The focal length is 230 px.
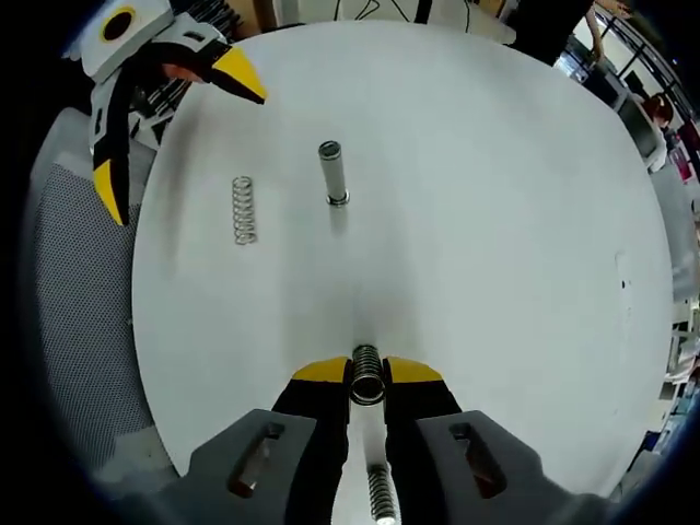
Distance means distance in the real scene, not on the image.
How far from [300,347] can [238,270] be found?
6.9 centimetres

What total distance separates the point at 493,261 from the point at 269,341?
17.1 centimetres

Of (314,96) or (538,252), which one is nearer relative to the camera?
(538,252)

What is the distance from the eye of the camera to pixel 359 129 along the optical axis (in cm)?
17.7

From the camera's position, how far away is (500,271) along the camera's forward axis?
0.501ft

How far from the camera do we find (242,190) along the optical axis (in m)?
0.163

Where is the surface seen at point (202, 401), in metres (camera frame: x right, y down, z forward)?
(-0.125, 0.115, 0.128)

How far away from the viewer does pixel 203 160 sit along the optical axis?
17.2cm

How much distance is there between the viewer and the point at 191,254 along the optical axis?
0.153 m

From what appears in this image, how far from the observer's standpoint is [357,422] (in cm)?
13.0

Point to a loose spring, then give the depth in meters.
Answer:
[242,208], 0.160 meters

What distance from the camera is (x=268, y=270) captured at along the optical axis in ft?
0.496

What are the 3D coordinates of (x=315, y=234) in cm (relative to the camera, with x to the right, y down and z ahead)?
(-2.9, -1.7, 15.7)

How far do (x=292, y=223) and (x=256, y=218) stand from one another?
30 mm

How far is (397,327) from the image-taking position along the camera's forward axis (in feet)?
0.473

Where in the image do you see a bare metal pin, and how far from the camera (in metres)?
(331,173), 0.125 metres

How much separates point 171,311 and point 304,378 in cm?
14.6

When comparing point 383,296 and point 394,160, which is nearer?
point 383,296

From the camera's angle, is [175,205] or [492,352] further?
[175,205]
